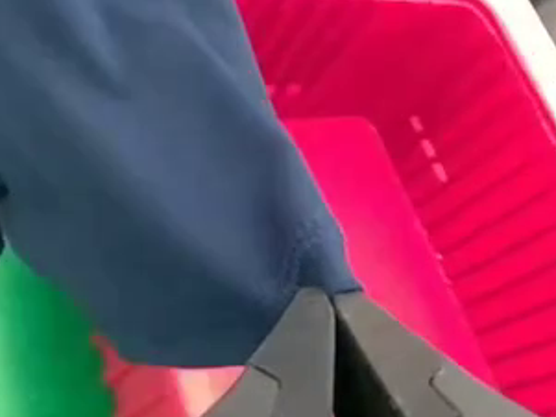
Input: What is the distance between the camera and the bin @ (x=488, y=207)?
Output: 61.7 centimeters
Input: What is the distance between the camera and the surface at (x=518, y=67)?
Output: 58.1 centimeters
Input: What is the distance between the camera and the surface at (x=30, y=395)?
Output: 44.0 centimeters
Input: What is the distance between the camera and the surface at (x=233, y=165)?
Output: 13.1 centimeters
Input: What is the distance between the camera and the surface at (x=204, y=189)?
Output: 13.2 centimeters
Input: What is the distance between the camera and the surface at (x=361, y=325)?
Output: 8.6 centimeters
